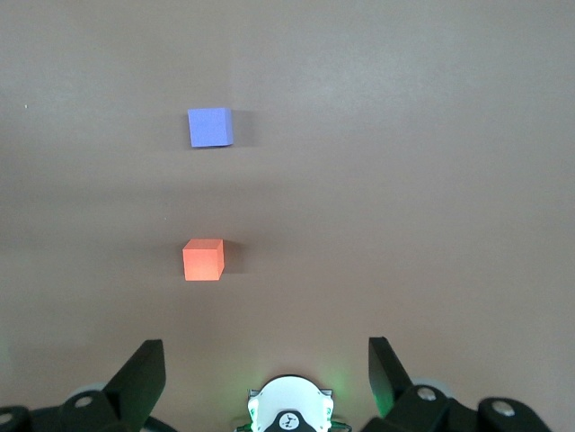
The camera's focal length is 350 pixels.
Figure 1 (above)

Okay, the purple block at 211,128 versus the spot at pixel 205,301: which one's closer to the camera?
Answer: It looks like the purple block at 211,128 is nearer.
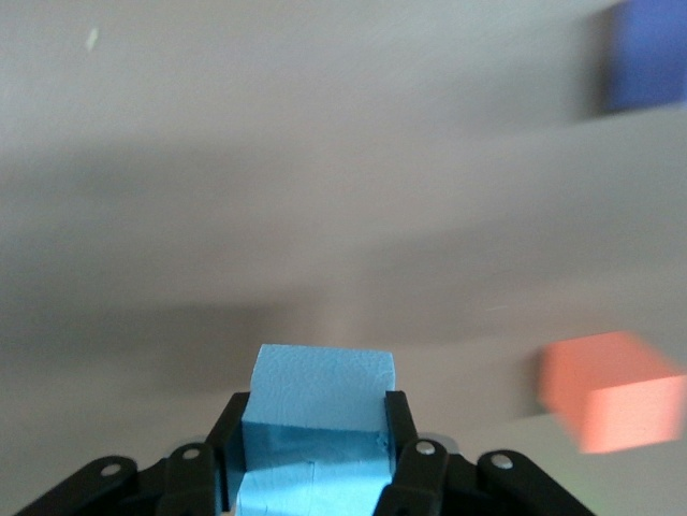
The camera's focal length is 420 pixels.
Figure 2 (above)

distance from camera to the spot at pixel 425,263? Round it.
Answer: About 29 cm.
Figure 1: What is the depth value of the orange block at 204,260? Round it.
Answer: I'd say 63 cm.
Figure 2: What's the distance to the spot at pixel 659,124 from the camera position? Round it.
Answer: Its depth is about 27 cm.
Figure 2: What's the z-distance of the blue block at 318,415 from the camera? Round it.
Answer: Maybe 14 cm.
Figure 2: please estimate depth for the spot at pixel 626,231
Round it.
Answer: I'd estimate 30 cm.
